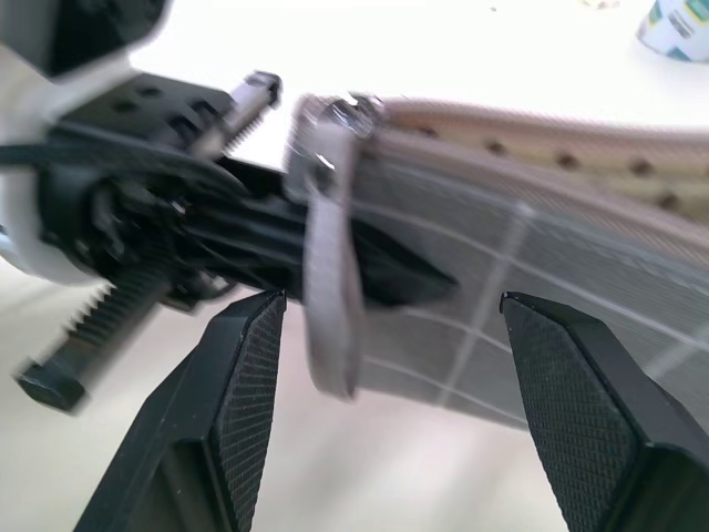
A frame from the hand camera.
Between the surface at (407, 294) and the surface at (634, 251), the lens is nearest to the surface at (634, 251).
The scene depth at the surface at (573, 379) is 7.0 centimeters.
The surface at (83, 110) has a depth from the camera of 10.9 centimeters.
In this image, the depth of the surface at (153, 218) is roughly 11.4 centimeters.
The depth of the surface at (226, 427) is 6.1 centimeters.
